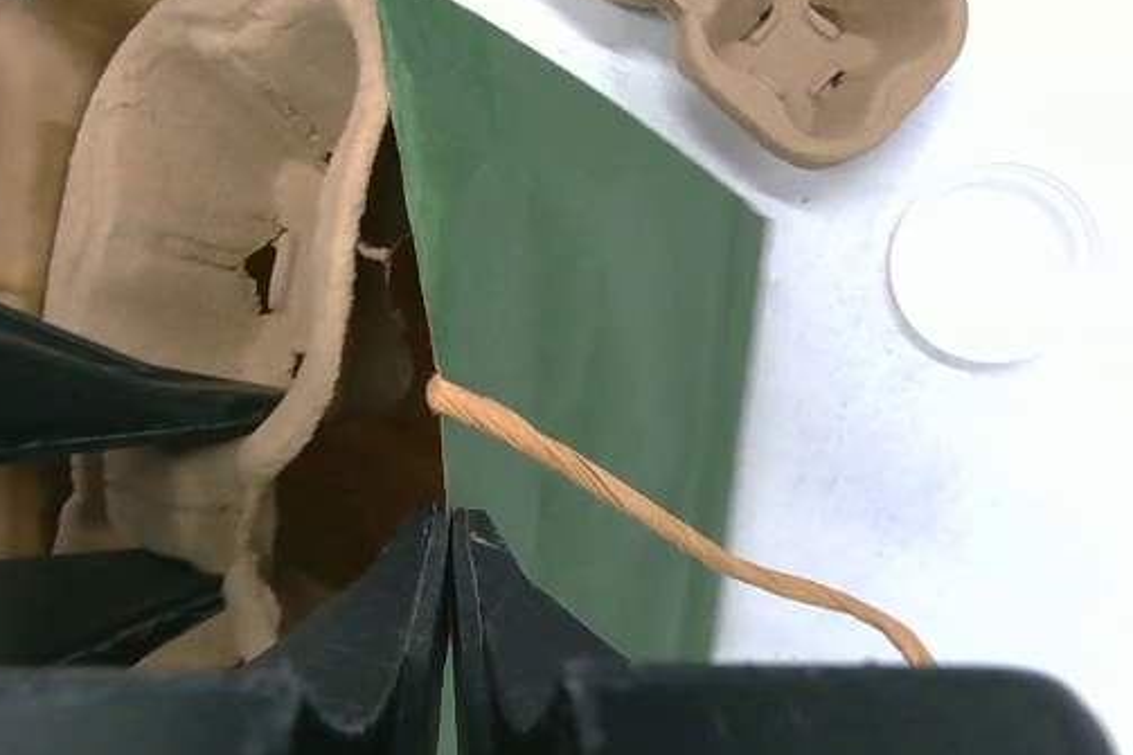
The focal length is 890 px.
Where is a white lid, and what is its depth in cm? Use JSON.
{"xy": [992, 253], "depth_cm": 41.9}
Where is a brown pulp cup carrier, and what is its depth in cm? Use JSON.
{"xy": [821, 16], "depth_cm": 40.8}
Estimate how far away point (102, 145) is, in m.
0.184
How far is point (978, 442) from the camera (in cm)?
42.8
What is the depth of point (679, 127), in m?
0.429
